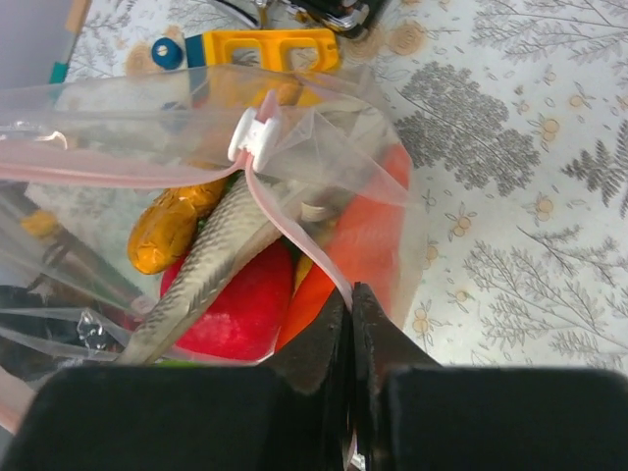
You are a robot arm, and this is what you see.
i need the depth for the spot at pixel (407, 88)
A) 0.07 m B) 0.16 m C) 0.36 m
Answer:
C
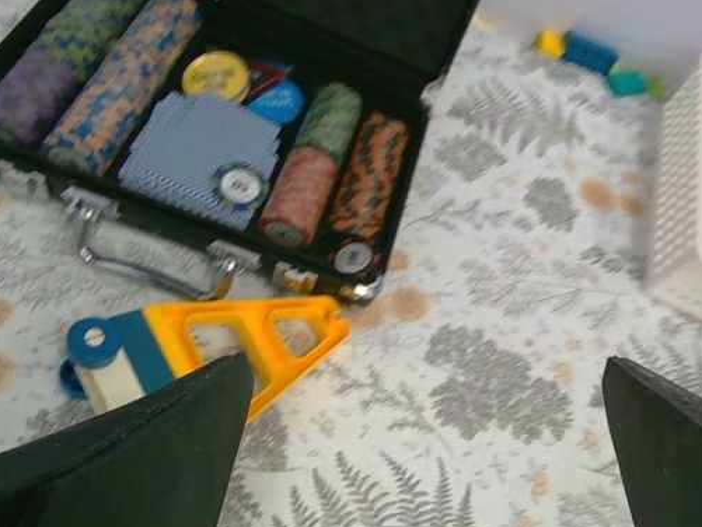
i need the depth for the spot at pixel (526, 244)
A) 0.53 m B) 1.04 m C) 0.74 m D) 1.46 m
Answer:
A
